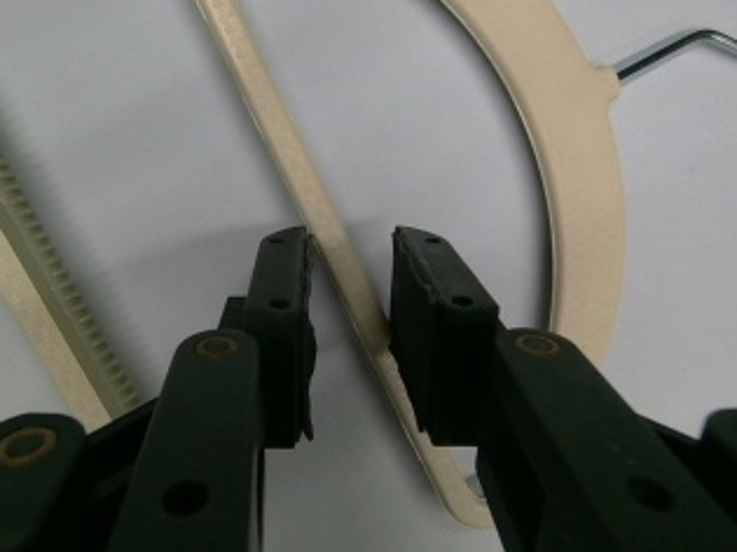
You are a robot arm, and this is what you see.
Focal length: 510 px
The spot at x=525, y=356 — depth?
7.1cm from the camera.
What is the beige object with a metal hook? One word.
Hanger
Farther one, the spot at x=387, y=309 or the spot at x=480, y=323?
The spot at x=387, y=309, by depth.
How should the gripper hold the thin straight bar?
Close the jaws gently across it.
Compute the depth of the spot at x=581, y=204 in camera coordinates.
The spot at x=581, y=204 sits about 12.3cm away.
Does the spot at x=291, y=146 fall at a range of less than 30cm from the camera?
Yes.
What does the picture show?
A black two-fingered gripper is positioned over the straight bar of a beige clothes hanger with a metal hook, lying on a pale surface, with a ridged beige and olive object at the left.
